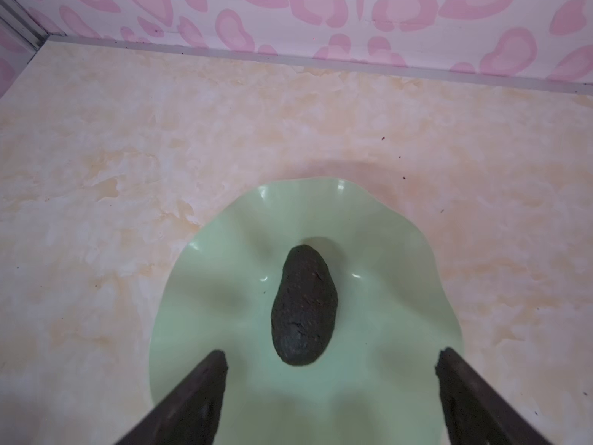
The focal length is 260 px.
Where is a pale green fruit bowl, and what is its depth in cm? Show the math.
Pixel: (363, 397)
Edges: (158, 311), (453, 311)
Apparent size = 453 − 158 = 295 px
True size ≈ 21.6 cm
Depth = focal length × true size ÷ apparent size = 260 × 21.6 ÷ 295 = 19.0 cm
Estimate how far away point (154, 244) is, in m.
0.29
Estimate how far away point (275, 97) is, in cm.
34.4
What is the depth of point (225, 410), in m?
0.20
